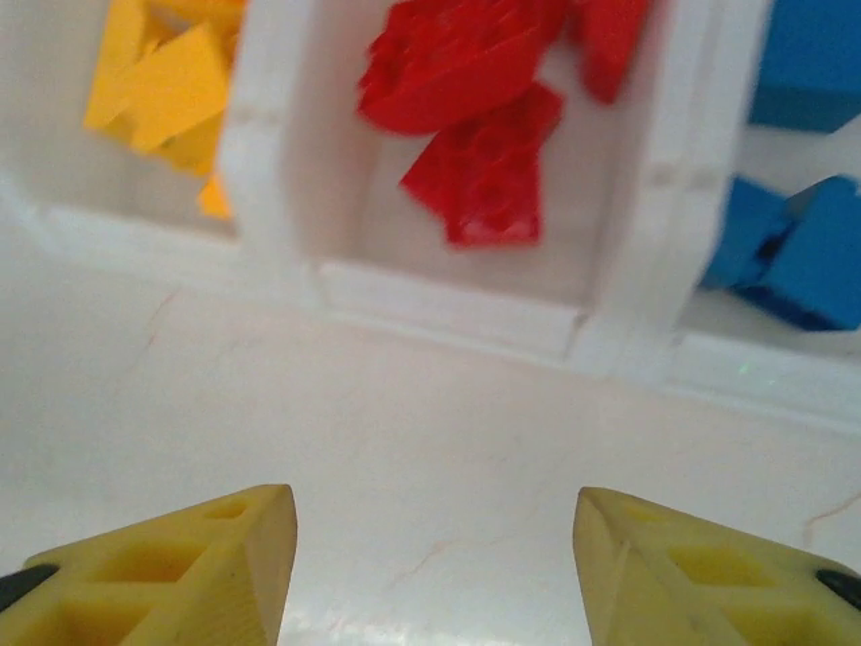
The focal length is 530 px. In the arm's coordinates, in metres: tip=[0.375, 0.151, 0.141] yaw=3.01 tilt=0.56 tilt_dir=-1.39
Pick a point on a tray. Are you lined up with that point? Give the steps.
Tray: pixel (444, 303)
Going straight down, the gripper lands at: (490, 424)
Error right in the image ≈ -0.012 m
Error up in the image ≈ 0.046 m
Image right, in the arm's axes = (cos(yaw), sin(yaw)) = (cos(3.01), sin(3.01)) = (-0.991, 0.131)
Image up, in the arm's axes = (-sin(yaw), cos(yaw)) = (-0.131, -0.991)
Move = error right × image right + error up × image up = -0.012 × (-0.991, 0.131) + 0.046 × (-0.131, -0.991) = (0.006, -0.047) m
New position = tip + move = (0.375, 0.151) + (0.006, -0.047) = (0.381, 0.104) m
Length of the move = √(0.006² + (-0.047)²) = 0.047 m
Lined up (within 0.02 m)? 0.047 ≥ 0.02, so no
